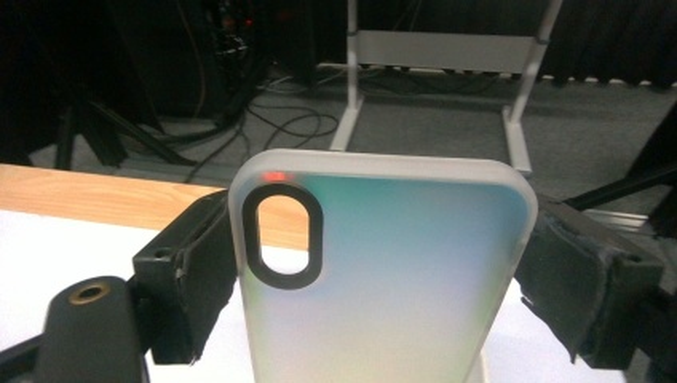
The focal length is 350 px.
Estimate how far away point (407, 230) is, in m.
0.076
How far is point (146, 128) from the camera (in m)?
1.512
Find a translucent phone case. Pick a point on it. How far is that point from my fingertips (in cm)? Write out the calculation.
Where the fingertips would meet: pixel (365, 211), depth ≈ 11.2 cm
Translucent phone case: pixel (379, 316), depth ≈ 8.9 cm
Forward = object depth - fingertip depth = 8.9 - 11.2 = -2.3 cm
Right of the fingertips ≈ 0.2 cm
Down from the fingertips ≈ 2.6 cm
Straight-line distance = √(forward² + right² + down²) = √((-2.3)² + 0.2² + 2.6²) = 3.5 cm
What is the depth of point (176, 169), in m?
1.483
